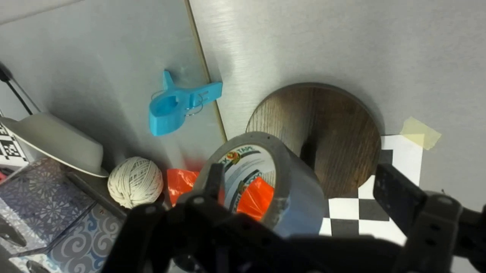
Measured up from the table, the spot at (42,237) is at 128 mm.
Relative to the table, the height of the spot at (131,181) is 59 mm.
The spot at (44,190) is 85 mm above the table.
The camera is 321 mm above the table.
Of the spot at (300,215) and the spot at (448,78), the spot at (300,215) is higher.
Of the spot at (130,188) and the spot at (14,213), the spot at (130,188) is lower.
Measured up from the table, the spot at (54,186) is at 71 mm.
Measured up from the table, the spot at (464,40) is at 0 mm.
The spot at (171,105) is 82 mm above the table.
